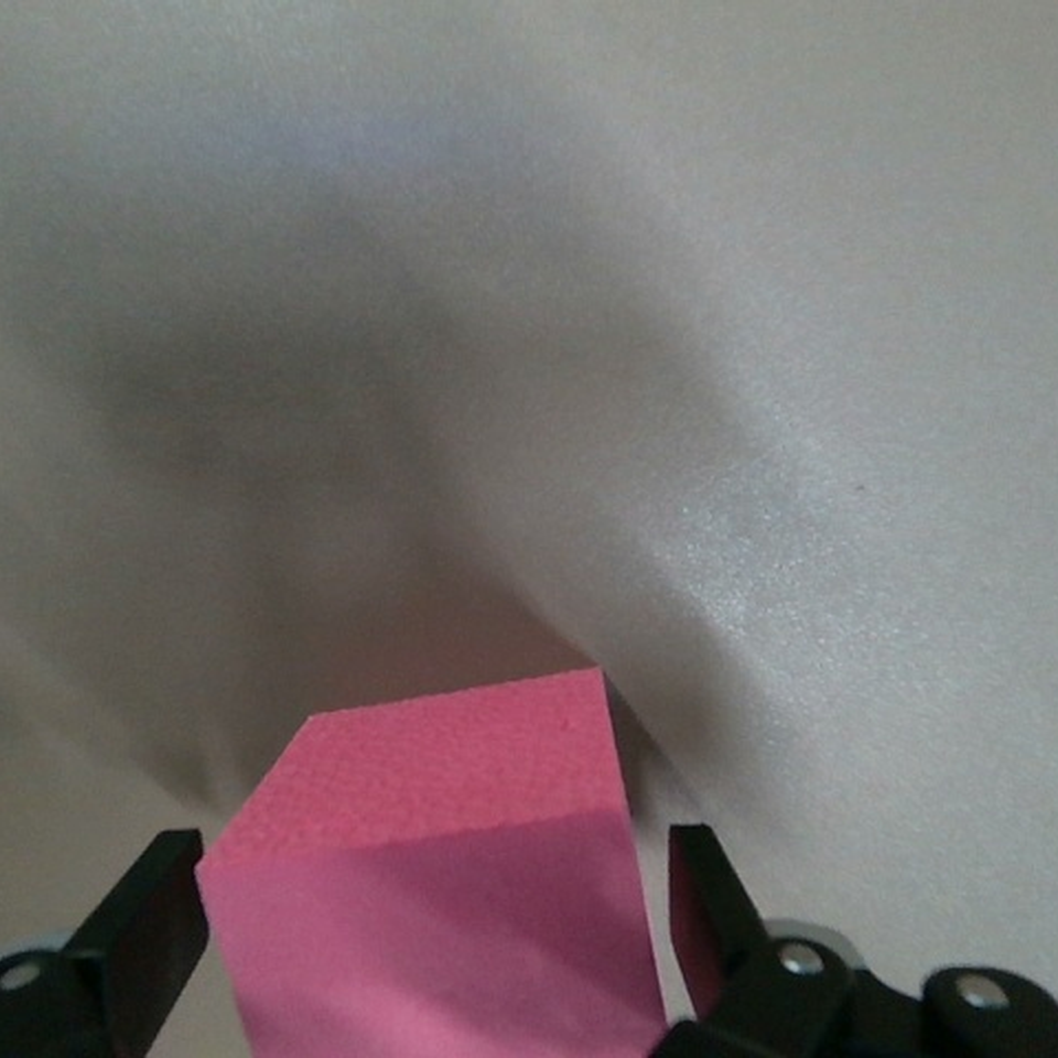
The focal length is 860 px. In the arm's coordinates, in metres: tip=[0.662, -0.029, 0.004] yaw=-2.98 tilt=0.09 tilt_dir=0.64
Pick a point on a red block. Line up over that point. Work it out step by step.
Red block: pixel (435, 882)
Going straight down, the gripper lands at: (438, 842)
Offset right in the picture ≈ 0.007 m
Offset up in the picture ≈ 0.022 m (measured in the arm's xy plane; from this camera angle, the point appears below the landing spot)
Picture right, in the arm's axes = (cos(yaw), sin(yaw)) = (cos(-2.98), sin(-2.98)) = (-0.987, -0.161)
Picture up, in the arm's axes = (-sin(yaw), cos(yaw)) = (0.161, -0.987)
Move = offset right × picture right + offset up × picture up = 0.007 × (-0.987, -0.161) + 0.022 × (0.161, -0.987) = (-0.003, -0.023) m
Goal = tip + move = (0.662, -0.029) + (-0.003, -0.023) = (0.659, -0.052) m
Distance to move = √((-0.003)² + (-0.023)²) = 0.023 m
Already lined up (within 0.02 m)? 0.023 ≥ 0.02, so no
